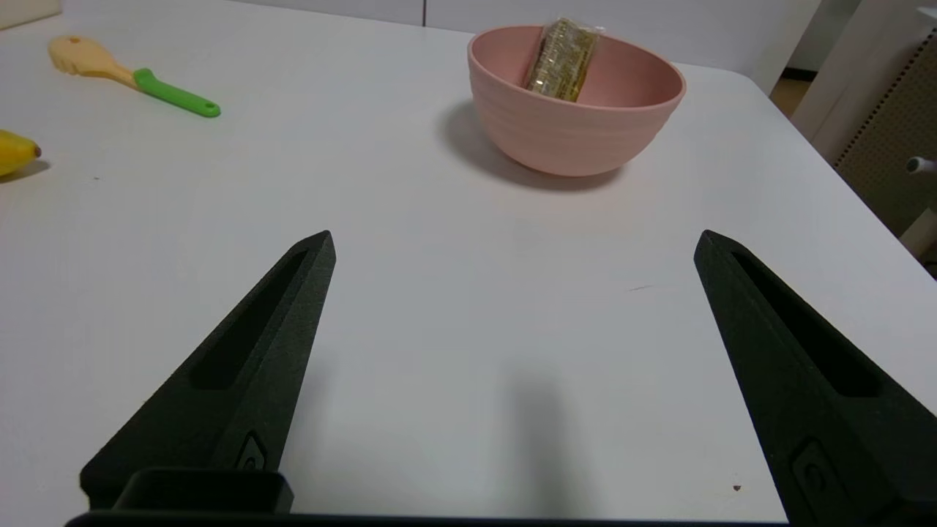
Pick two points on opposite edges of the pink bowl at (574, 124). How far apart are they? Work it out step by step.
True span ≈ 12.7 cm
Edges: (471, 88), (667, 119)
Apparent span = √((667 - 471)² + (119 - 88)²) = 198 px
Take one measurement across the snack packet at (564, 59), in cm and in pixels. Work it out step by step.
True span ≈ 3.8 cm
Edges: (538, 51), (587, 67)
Apparent span = √((587 - 538)² + (67 - 51)²) = 52 px
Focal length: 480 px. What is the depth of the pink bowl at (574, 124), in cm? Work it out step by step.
Depth = focal length × true span / apparent span = 480 × 12.7 / 198 = 30.8 cm
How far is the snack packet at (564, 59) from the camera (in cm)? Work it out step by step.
Depth = focal length × true span / apparent span = 480 × 3.8 / 52 = 35.1 cm
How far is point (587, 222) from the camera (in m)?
0.31
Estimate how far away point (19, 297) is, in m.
0.23
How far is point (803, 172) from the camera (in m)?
0.40
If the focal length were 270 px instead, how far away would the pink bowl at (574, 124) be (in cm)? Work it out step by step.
Depth = focal length × true span / apparent span = 270 × 12.7 / 198 = 17.3 cm
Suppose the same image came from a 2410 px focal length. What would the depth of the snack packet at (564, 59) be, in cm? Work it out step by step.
Depth = focal length × true span / apparent span = 2410 × 3.8 / 52 = 176.1 cm
